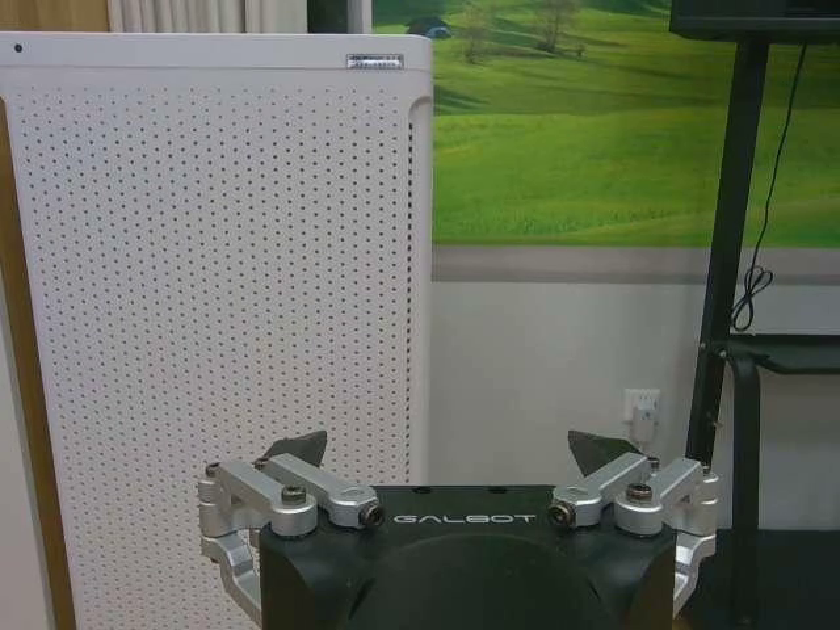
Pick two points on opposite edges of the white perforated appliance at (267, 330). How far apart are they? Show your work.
Actual size ≈ 54.6 cm
Edge pixels: (36, 330), (428, 330)
Apparent size = 428 - 36 = 392 px
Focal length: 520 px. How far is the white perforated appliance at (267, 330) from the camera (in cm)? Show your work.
Distance = focal length × actual size / apparent size = 520 × 54.6 / 392 = 72.4 cm
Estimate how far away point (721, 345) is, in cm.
104.5
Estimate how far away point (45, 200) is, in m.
0.67
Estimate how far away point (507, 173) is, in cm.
114.9
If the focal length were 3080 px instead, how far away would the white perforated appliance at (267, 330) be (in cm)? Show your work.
Distance = focal length × actual size / apparent size = 3080 × 54.6 / 392 = 429.0 cm
